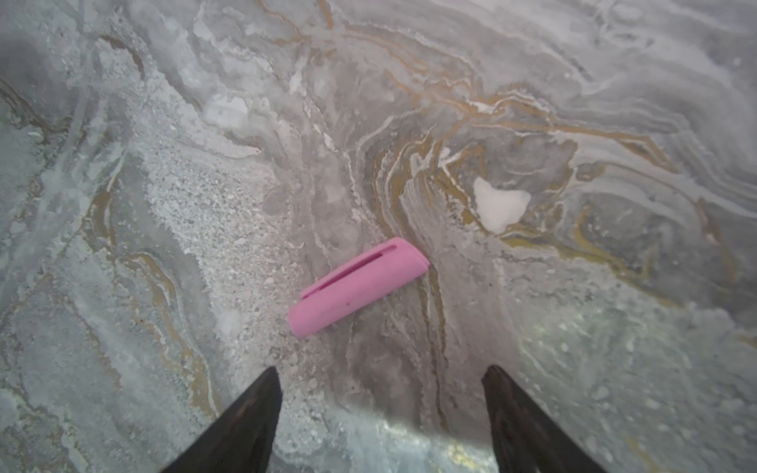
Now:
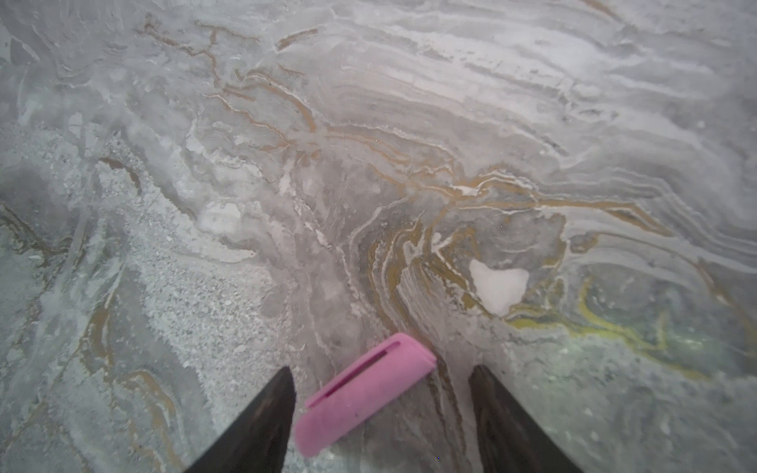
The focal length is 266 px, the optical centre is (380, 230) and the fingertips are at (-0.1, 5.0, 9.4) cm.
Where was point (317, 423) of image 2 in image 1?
[310, 310]
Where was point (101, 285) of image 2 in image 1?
[102, 169]
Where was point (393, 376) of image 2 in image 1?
[387, 274]
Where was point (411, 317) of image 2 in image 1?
[409, 227]
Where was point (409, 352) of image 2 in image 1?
[405, 254]
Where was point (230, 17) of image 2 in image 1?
out of view
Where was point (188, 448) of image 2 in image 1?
[187, 326]
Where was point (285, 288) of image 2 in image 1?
[288, 188]
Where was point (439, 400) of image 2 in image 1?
[426, 304]
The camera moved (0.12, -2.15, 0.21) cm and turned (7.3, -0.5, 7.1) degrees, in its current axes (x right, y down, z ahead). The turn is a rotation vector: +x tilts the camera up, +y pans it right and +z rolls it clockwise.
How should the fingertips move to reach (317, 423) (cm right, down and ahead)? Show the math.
Match in image 1: (310, 310)
Lens distortion: small, but non-square pixels can throw off triangulation
Depth by eye ≈ 9.8 cm
Right of the camera ≈ -2.4 cm
Down from the camera ≈ 6.7 cm
Offset = (right, down, depth) - fingertips = (-2.4, 6.7, 9.8) - (-0.1, 5.0, 9.4) = (-2.3, 1.7, 0.4) cm
If I closed now, would that point be between the fingertips? maybe
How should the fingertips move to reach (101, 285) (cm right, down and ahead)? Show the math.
Match in image 1: (102, 169)
Lens distortion: small, but non-square pixels can throw off triangulation
Depth by eye ≈ 14.0 cm
Right of the camera ≈ -14.8 cm
Down from the camera ≈ 2.7 cm
Offset = (right, down, depth) - fingertips = (-14.8, 2.7, 14.0) - (-0.1, 5.0, 9.4) = (-14.7, -2.3, 4.6) cm
If I closed now, would that point be between the fingertips? no
